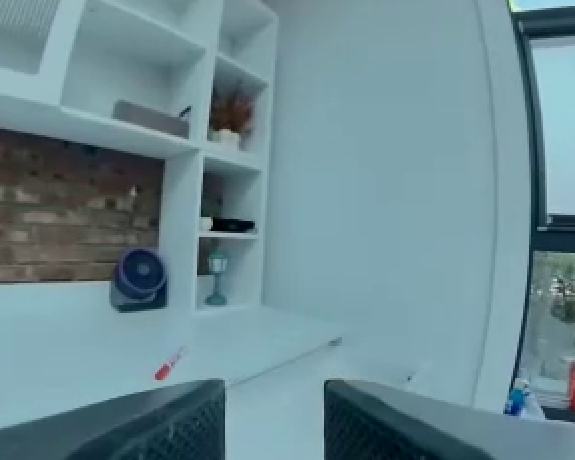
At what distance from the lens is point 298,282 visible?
1143 mm

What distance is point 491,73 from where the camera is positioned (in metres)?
0.784

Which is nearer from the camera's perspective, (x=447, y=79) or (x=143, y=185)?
(x=447, y=79)

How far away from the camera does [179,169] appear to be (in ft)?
3.040

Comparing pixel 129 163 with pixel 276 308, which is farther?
pixel 276 308

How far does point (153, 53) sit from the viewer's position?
0.851 metres

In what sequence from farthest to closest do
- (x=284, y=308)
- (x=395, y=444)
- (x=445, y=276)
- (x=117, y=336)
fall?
(x=284, y=308) > (x=445, y=276) > (x=117, y=336) > (x=395, y=444)

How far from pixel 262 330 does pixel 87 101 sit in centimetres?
86.2

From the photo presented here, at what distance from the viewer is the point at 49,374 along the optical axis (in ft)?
1.337

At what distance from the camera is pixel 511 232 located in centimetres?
75.1

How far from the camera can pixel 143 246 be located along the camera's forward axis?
3.425 ft

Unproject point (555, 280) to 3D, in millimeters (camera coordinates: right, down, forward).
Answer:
(989, 181, 907)

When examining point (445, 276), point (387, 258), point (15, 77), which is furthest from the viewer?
point (387, 258)

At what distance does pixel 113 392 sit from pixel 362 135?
1015 mm

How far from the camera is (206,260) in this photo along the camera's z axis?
3.909ft

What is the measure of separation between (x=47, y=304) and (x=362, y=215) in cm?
102.2

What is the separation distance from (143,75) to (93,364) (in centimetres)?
91.5

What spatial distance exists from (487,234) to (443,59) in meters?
0.587

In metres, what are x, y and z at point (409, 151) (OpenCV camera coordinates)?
(0.396, -0.255, 0.938)

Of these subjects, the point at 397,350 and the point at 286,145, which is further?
the point at 286,145

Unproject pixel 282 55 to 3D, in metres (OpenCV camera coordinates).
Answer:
(-0.018, -0.783, 1.249)

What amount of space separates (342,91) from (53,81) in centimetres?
93.0

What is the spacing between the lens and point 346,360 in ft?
2.661
